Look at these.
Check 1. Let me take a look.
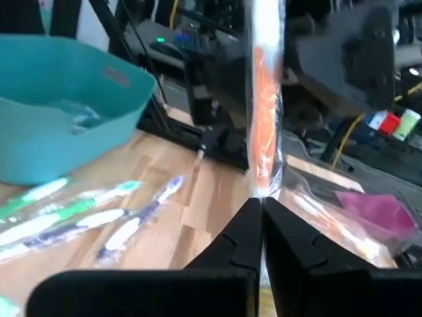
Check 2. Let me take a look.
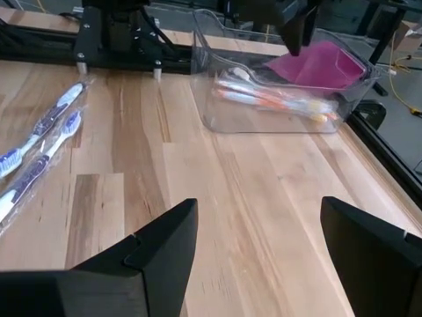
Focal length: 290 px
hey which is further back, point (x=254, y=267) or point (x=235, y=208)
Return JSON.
{"result": "point (x=235, y=208)"}
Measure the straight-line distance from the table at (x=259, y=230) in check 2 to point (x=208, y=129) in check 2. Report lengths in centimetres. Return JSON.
{"result_cm": 16.1}
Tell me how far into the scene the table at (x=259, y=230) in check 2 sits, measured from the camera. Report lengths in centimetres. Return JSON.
{"result_cm": 28.7}
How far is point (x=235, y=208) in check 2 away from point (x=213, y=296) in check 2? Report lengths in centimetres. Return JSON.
{"result_cm": 9.6}
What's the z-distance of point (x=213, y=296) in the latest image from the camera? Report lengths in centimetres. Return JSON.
{"result_cm": 23.2}
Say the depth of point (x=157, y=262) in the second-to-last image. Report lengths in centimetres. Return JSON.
{"result_cm": 33.7}
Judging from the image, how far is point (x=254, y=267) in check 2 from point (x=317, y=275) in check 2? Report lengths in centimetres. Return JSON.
{"result_cm": 6.2}
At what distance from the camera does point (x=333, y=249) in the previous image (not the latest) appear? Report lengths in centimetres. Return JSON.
{"result_cm": 6.3}
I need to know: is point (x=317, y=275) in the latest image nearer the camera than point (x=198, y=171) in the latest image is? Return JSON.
{"result": true}
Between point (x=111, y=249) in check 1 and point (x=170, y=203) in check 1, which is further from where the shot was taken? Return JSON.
{"result": "point (x=170, y=203) in check 1"}
